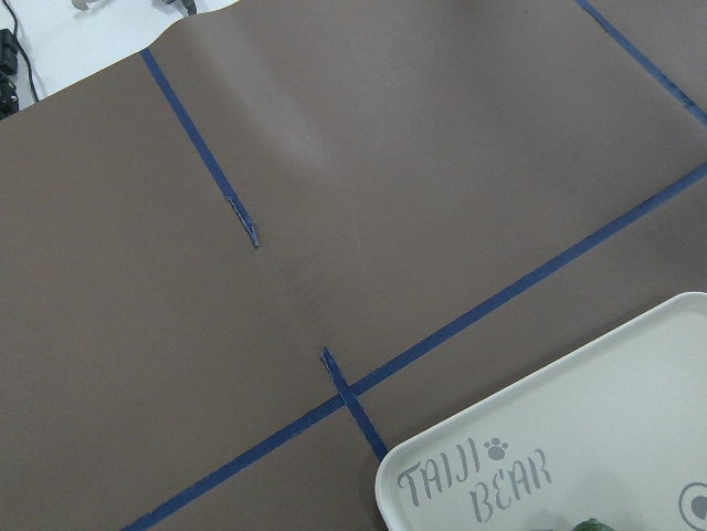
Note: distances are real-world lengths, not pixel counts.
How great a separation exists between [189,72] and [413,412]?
38.7cm

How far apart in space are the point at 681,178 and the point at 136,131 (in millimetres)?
497

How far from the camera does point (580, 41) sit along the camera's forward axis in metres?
0.496

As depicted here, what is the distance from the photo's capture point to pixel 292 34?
519mm

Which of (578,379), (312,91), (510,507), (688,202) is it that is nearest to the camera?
(510,507)

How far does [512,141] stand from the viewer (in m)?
0.465

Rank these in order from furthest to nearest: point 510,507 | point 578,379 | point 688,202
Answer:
point 688,202 → point 578,379 → point 510,507

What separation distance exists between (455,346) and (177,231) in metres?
0.259

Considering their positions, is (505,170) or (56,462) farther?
(505,170)

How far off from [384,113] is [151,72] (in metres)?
0.238

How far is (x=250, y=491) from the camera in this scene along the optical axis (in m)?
0.381

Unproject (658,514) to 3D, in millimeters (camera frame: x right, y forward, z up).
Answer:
(215, 360, -174)

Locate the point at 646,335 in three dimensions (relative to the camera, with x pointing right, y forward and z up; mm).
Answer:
(229, 401, -52)

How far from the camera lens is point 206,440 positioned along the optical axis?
39.5 centimetres

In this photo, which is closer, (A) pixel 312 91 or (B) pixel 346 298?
(B) pixel 346 298

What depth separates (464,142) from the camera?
0.468 m

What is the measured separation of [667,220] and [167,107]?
0.465m

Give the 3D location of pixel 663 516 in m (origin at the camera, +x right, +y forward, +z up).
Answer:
(0.218, 0.360, -0.174)

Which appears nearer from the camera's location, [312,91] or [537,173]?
[537,173]

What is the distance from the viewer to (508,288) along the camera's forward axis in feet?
1.382

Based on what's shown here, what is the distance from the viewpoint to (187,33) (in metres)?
0.527

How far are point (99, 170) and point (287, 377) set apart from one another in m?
0.266

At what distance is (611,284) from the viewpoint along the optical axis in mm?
417
